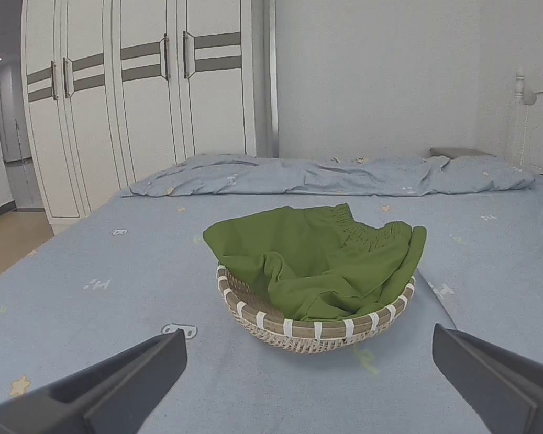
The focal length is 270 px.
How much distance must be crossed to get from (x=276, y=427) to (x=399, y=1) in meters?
2.224

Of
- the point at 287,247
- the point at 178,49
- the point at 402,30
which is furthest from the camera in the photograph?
the point at 402,30

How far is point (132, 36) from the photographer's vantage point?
121.9cm

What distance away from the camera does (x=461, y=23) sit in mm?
1375

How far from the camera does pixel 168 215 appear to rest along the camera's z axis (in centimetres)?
78.9

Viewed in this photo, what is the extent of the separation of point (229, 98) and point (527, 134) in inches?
65.53

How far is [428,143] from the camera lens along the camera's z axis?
68.66 inches

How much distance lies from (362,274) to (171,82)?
1399 millimetres

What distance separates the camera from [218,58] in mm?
1238

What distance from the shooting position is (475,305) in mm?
343

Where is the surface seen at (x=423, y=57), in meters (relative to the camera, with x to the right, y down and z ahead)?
(1.043, -1.122, 1.524)

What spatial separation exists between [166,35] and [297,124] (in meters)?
1.005

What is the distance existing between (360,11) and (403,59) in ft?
1.483

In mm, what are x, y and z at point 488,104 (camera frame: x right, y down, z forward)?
(1511, -789, 1438)

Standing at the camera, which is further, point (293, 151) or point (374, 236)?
point (293, 151)

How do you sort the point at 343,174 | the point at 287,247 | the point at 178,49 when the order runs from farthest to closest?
the point at 178,49 > the point at 343,174 > the point at 287,247

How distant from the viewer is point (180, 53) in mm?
1240

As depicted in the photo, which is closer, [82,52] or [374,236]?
[374,236]

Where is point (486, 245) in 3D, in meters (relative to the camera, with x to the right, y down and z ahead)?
(0.479, 0.072, 0.496)

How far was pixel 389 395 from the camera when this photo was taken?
0.246 m

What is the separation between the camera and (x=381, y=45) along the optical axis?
153.6cm

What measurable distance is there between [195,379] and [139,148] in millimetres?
1457
